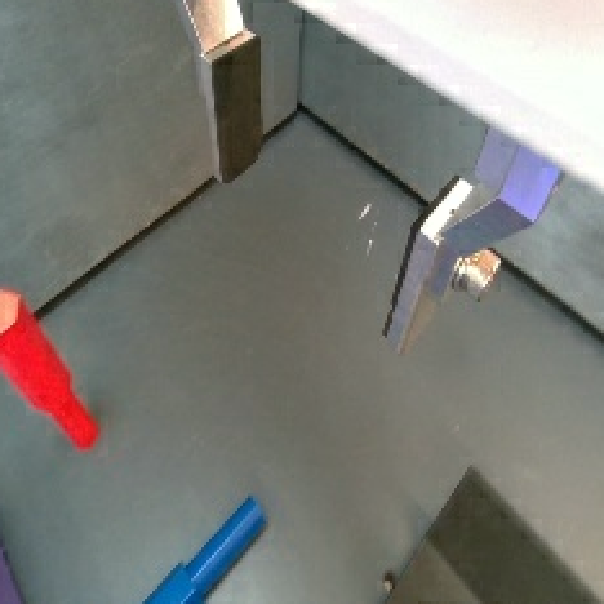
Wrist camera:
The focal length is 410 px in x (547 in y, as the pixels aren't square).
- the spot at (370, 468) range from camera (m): 0.249
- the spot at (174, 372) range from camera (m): 0.279
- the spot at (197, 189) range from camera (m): 0.366
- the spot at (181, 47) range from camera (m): 0.343
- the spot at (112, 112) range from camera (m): 0.315
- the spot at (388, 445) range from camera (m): 0.256
